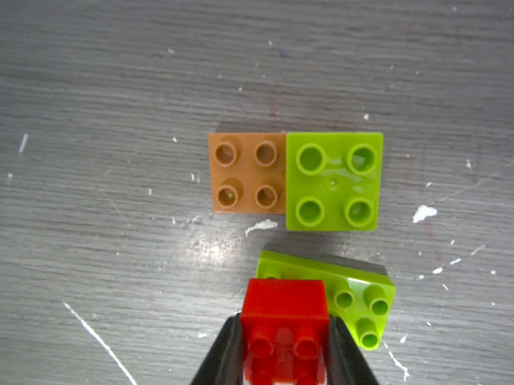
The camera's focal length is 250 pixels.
**Question:** How far is the tan square studded brick at pixel 247,173 laterally from where the fingertips are (millimetres)? Roughly is fine. Return JSON. Count right as positive.
**Answer:** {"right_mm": -19}

**Question:** What is the current distance between the fingertips and the lime green oblong studded brick at pixel 364,302 (millimetres)? Roughly is fine. Return JSON.
**Answer:** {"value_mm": 34}

**Question:** What is the projected distance from the fingertips to the tan square studded brick at pixel 247,173 along the approach direction (millimetres)? Roughly is fine. Return JSON.
**Answer:** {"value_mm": 29}

